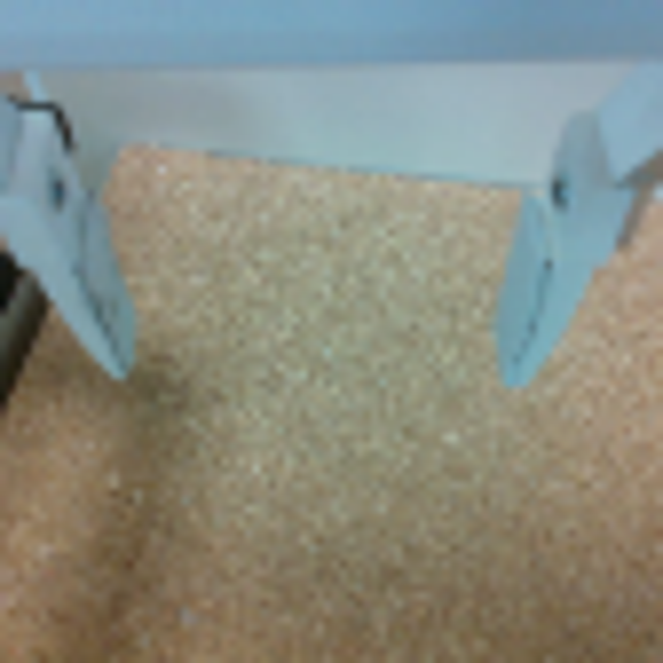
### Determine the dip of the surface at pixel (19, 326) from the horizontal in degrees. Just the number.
83

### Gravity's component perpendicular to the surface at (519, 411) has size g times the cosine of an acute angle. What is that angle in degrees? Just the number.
0

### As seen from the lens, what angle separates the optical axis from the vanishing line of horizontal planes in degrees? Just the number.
53

